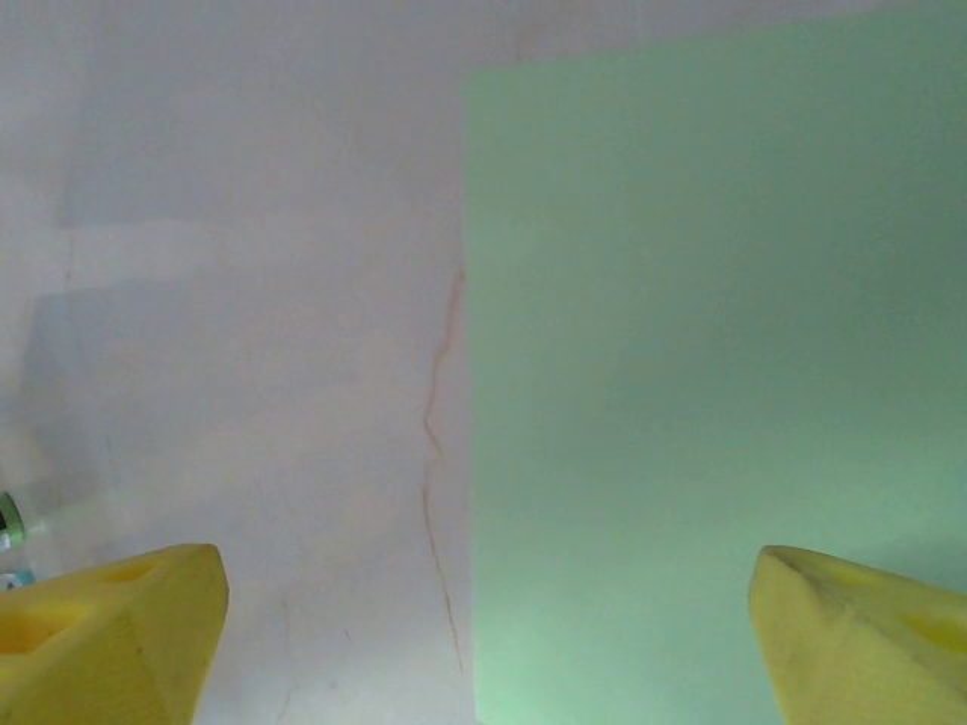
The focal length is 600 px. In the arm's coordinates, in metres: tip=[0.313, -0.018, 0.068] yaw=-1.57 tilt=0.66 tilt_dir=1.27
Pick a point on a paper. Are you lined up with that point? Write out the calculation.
Paper: at (716, 225)
Going straight down, the gripper lands at: (631, 454)
Offset right in the picture ≈ 0.014 m
Offset up in the picture ≈ 0.052 m
Picture right, in the arm's axes = (cos(yaw), sin(yaw)) = (cos(-1.57), sin(-1.57)) = (0.001, -1.000)
Picture up, in the arm's axes = (-sin(yaw), cos(yaw)) = (1.000, 0.001)
Move = offset right × picture right + offset up × picture up = 0.014 × (0.001, -1.000) + 0.052 × (1.000, 0.001) = (0.052, -0.014) m
Target = tip + move = (0.313, -0.018) + (0.052, -0.014) = (0.365, -0.032) m
Distance to move = √(0.052² + (-0.014)²) = 0.054 m
Lined up (within 0.02 m)? 0.054 ≥ 0.02, so no
